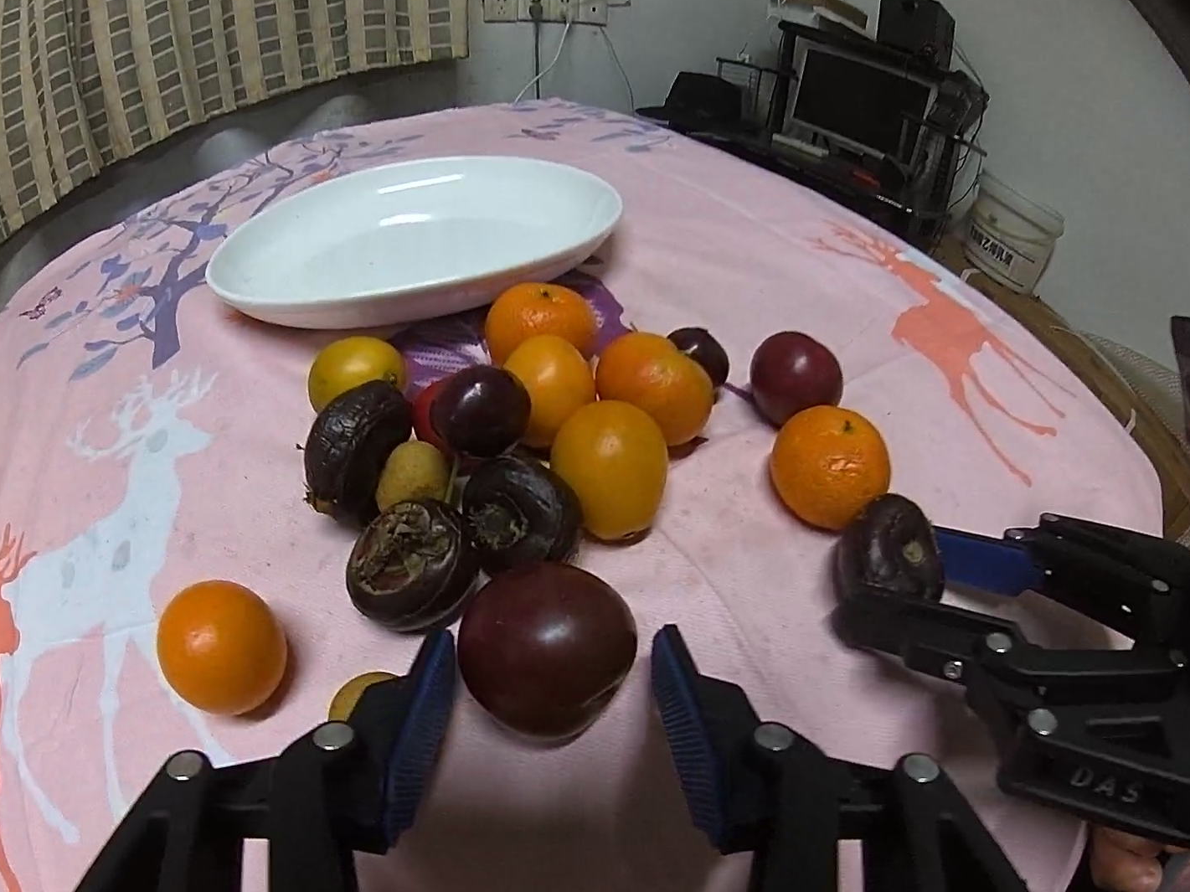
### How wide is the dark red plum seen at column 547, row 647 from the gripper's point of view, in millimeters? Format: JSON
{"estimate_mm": 38}

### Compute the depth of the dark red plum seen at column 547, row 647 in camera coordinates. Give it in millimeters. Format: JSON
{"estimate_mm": 105}

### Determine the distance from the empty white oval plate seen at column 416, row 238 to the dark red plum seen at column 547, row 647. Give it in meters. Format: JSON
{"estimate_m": 0.297}

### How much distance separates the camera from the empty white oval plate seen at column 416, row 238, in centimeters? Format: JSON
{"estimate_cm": 29.7}

